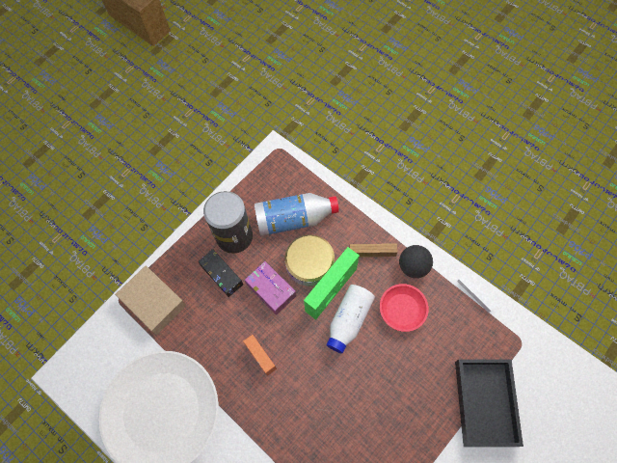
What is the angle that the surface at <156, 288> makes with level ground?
Roughly 0°

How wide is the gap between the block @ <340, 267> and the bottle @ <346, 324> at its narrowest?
Roughly 1 cm

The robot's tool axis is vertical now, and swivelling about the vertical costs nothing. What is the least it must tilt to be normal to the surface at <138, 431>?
Roughly 0°

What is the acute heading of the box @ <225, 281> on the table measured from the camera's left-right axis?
Roughly 48°

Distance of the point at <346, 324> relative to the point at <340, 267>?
Roughly 9 cm

